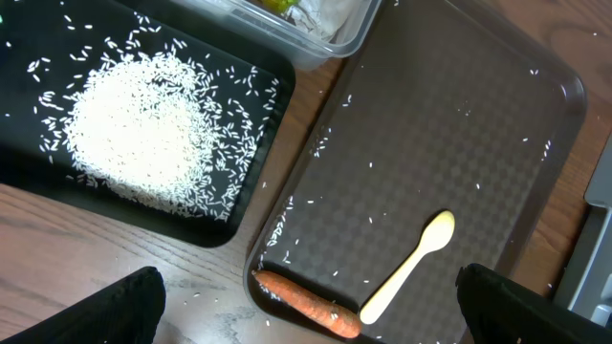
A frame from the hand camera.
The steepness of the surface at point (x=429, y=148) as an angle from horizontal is 1°.
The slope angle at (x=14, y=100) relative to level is 0°.
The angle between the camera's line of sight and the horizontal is 78°.
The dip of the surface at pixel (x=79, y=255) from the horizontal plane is 0°.
